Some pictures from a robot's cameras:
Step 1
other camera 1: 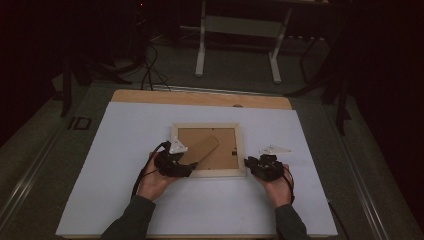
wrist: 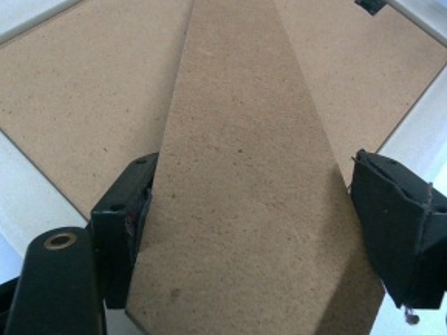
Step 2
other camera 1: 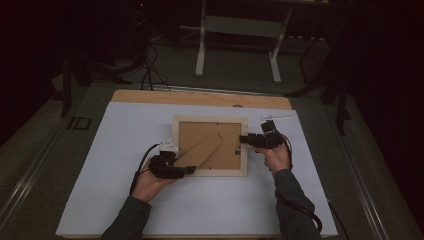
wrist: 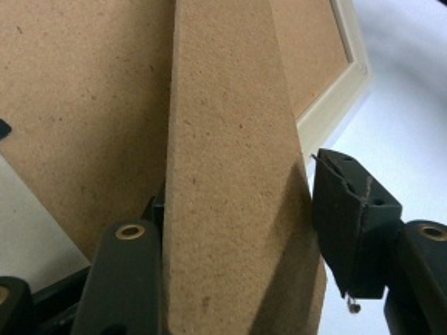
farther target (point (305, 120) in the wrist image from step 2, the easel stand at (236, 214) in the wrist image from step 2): point (305, 120) in the wrist image from step 2
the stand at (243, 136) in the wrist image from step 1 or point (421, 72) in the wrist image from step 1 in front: stand at (243, 136) in the wrist image from step 1
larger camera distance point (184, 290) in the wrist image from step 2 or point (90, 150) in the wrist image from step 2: point (90, 150) in the wrist image from step 2
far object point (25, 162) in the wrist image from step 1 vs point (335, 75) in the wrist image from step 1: point (335, 75) in the wrist image from step 1
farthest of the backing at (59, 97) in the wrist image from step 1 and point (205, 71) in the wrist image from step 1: backing at (59, 97) in the wrist image from step 1
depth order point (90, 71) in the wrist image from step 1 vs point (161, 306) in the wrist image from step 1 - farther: point (90, 71) in the wrist image from step 1
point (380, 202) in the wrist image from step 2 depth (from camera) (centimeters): 7.2
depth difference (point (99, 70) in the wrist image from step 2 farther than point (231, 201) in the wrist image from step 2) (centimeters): 5.0
